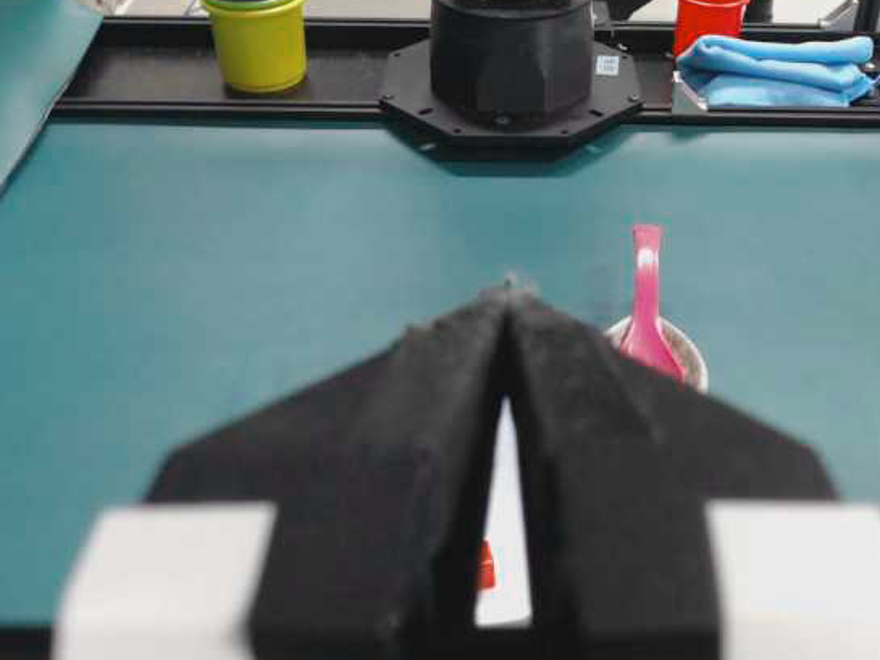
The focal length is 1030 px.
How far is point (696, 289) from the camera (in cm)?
57.9
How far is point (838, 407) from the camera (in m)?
0.50
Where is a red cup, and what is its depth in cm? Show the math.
Position in the image: (709, 12)
Edge pixels: (676, 17), (742, 19)
Span in pixels = sqrt((742 - 676)^2 + (19 - 17)^2) = 66 px
True span: about 5.4 cm
Depth = focal length * true span / span in pixels = 1030 * 5.4 / 66 = 84.3 cm
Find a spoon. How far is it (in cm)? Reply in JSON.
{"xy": [646, 307], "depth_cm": 52.3}
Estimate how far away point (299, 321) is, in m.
0.55
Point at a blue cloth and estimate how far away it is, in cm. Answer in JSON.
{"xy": [775, 71], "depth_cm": 79.8}
